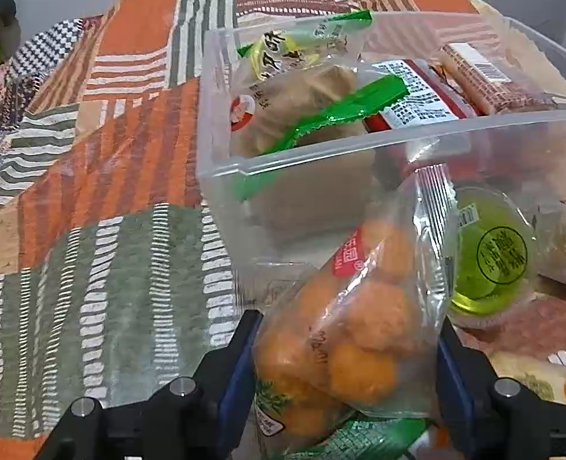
**Question:** How far do you reckon the patchwork quilt at 74,213 is from the green lid at 497,259 in meters? Answer in a sentence.
**Answer:** They're about 0.242 meters apart.

**Question:** Say how far the spot at 397,370 is from the green strip at 352,106. Use meters. Tell me briefly.
**Answer:** About 0.095 meters apart.

**Question:** How far is the green lid at 497,259 from me, looking through this camera in meters? Tell me briefly.
**Answer:** About 0.117 meters from the camera.

**Question:** 0.3 meters — is the spot at 381,259 closer than that to the camera? Write 1 for yes and 0 for no.
**Answer:** 1

**Question:** How far away does the patchwork quilt at 74,213 sit from the point where this was shot in meters? Tell me briefly.
**Answer:** Depth: 0.210 meters.

**Question:** Depth estimate for the spot at 460,0, please. Use meters. Tell me briefly.
**Answer:** Maybe 0.475 meters.

**Question:** Find the distance between the green strip at 352,106 and the camera. Use meters. Answer in a sentence.
**Answer:** It's 0.128 meters away.

**Question:** How far does the camera sit from the spot at 360,178 in meters? Answer in a sentence.
**Answer:** It's roughly 0.122 meters from the lens.

